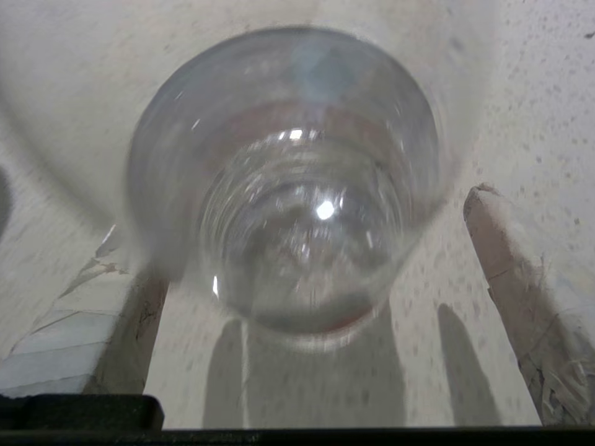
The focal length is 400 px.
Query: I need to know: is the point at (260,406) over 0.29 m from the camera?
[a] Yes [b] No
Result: b
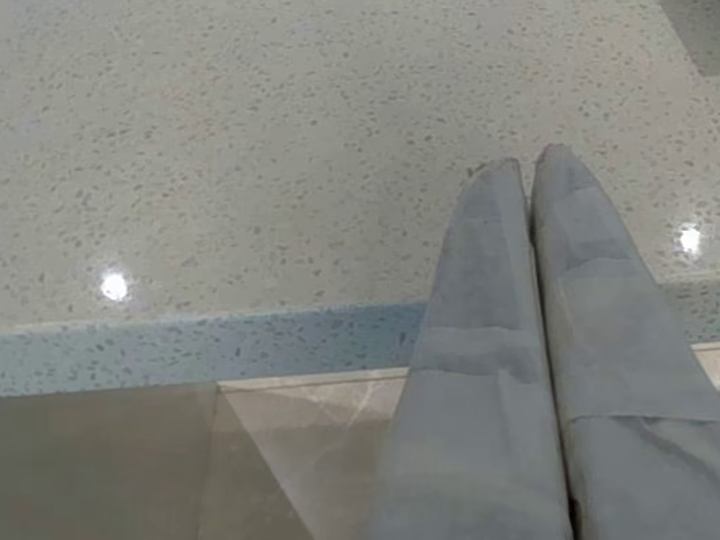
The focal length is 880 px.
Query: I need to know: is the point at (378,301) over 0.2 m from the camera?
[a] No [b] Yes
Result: b
